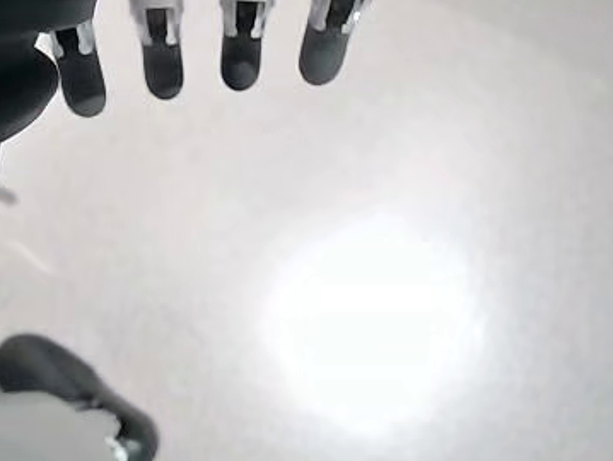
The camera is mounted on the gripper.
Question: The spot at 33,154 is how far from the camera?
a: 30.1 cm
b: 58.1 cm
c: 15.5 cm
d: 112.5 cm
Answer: b

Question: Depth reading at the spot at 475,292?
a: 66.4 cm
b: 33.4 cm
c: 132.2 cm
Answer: a

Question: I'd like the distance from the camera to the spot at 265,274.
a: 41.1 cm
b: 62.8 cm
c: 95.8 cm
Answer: b

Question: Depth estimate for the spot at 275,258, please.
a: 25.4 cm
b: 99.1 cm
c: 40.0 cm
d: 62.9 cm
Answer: d

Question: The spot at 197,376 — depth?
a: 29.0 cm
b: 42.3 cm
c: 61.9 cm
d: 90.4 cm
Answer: c

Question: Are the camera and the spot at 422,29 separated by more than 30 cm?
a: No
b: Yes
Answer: b

